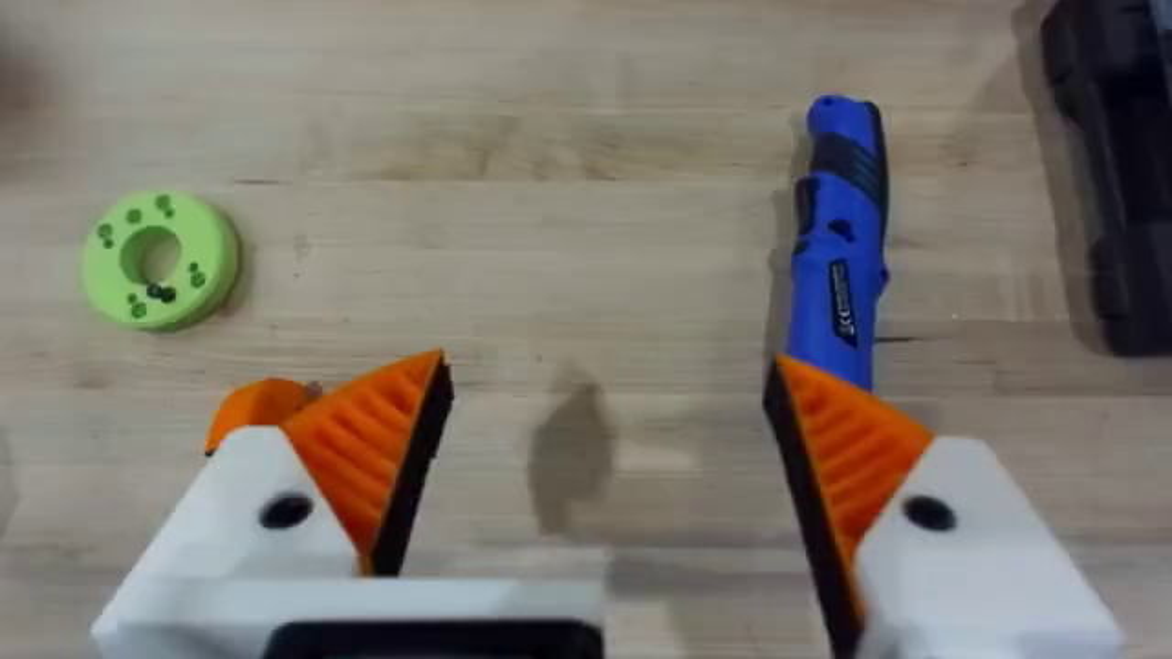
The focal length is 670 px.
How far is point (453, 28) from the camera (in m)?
0.46
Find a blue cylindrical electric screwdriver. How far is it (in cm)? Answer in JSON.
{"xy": [835, 266], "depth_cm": 37.8}
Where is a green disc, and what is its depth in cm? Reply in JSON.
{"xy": [156, 218], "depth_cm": 41.4}
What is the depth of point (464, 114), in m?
0.45
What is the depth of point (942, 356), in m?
0.41
